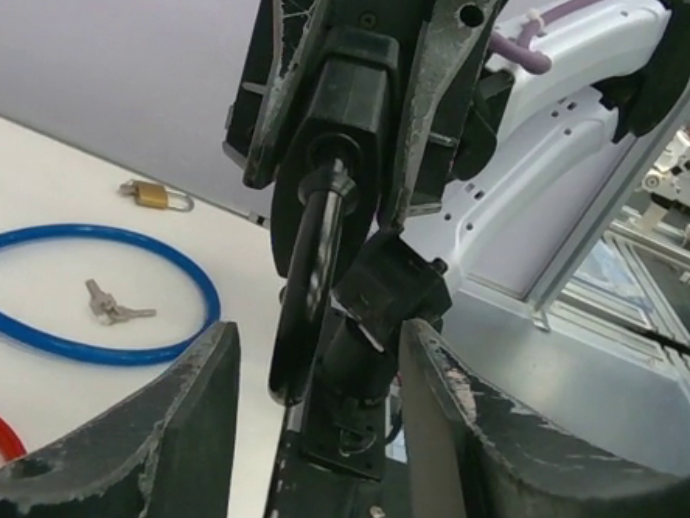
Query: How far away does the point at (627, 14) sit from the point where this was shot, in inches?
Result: 18.0
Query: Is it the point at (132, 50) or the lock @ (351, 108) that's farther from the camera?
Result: point at (132, 50)
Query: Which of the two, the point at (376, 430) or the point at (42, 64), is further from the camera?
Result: point at (42, 64)
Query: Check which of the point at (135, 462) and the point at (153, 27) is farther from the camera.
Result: point at (153, 27)
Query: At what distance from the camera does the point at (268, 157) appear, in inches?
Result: 6.4
